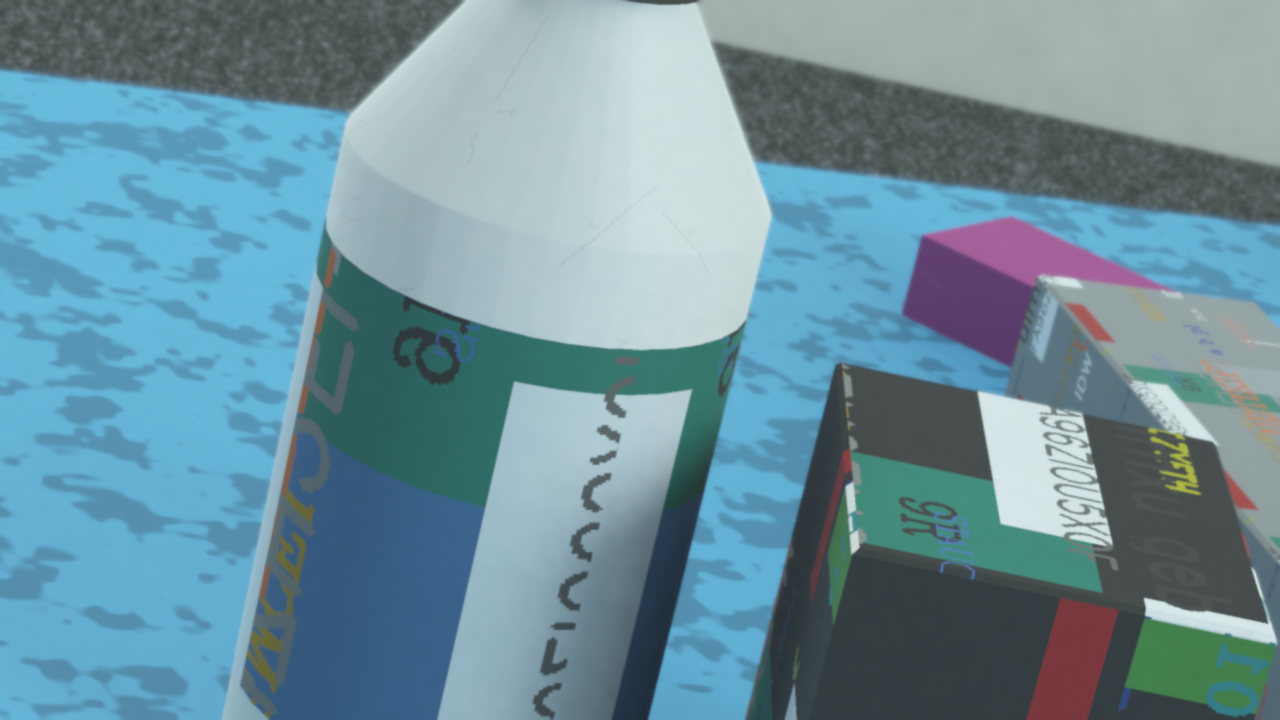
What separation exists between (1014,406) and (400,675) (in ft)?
0.318

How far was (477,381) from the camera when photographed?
0.578m

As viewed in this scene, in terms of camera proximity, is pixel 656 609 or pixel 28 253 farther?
pixel 28 253

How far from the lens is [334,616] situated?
23.46 inches

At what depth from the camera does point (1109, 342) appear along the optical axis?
0.777 meters

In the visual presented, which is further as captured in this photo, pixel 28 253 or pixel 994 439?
pixel 28 253

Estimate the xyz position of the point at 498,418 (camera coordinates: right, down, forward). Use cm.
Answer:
(-1.9, 0.8, 57.9)

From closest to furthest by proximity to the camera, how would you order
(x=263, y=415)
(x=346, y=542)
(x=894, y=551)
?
(x=894, y=551)
(x=346, y=542)
(x=263, y=415)

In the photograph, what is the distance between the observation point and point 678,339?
22.95 inches

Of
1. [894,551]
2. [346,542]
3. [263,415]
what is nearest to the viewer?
[894,551]

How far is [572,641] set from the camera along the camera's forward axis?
59.5 centimetres

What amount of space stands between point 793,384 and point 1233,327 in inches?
3.35

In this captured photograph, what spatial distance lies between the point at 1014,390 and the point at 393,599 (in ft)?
0.798

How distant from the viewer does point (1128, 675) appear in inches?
22.05

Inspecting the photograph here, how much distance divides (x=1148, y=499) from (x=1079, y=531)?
0.068 ft

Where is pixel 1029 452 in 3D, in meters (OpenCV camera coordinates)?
(0.054, 0.013, 0.601)

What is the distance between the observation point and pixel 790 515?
76.2 cm

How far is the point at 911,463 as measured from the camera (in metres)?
0.587

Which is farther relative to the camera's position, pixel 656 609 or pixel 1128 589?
pixel 656 609

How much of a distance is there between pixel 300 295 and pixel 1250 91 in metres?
2.886

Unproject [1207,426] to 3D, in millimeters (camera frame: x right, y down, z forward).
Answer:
(98, 12, 746)

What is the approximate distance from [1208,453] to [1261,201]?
2.962 metres

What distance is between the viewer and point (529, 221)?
0.571 meters
